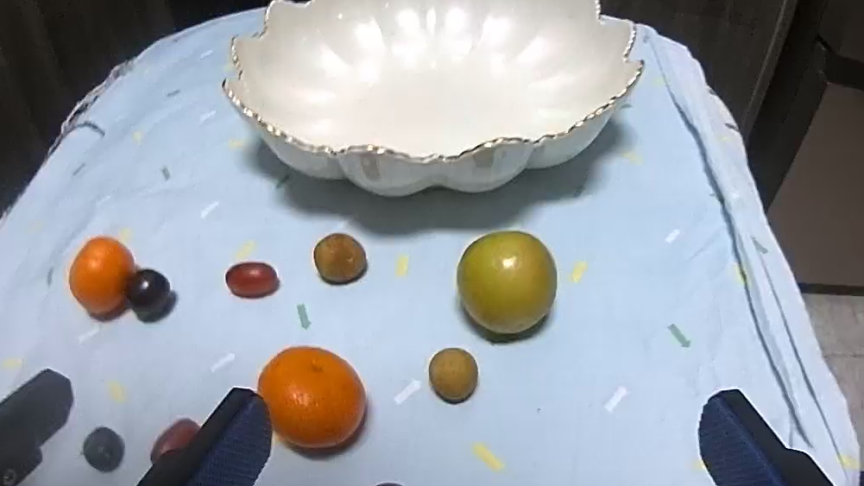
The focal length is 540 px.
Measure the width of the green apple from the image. 4.5 cm
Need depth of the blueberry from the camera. 18.9 cm
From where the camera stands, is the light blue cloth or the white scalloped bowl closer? the light blue cloth
